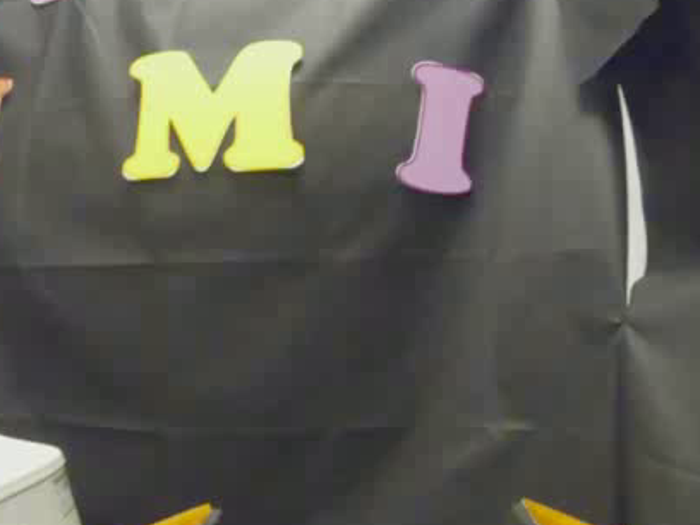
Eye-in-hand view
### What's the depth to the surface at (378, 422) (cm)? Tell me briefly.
The surface at (378, 422) appears at a camera distance of 105.6cm.

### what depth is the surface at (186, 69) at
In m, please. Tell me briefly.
In camera coordinates, the surface at (186, 69) has a depth of 1.088m.

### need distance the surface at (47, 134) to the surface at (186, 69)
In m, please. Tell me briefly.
Going straight from the surface at (47, 134) to the surface at (186, 69) covers 0.357m.

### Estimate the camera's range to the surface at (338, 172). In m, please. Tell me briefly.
In camera coordinates, the surface at (338, 172) has a depth of 1.076m.

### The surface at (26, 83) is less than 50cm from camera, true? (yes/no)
no

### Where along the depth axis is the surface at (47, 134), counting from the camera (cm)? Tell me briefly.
The surface at (47, 134) lies at roughly 108.0cm from the camera.

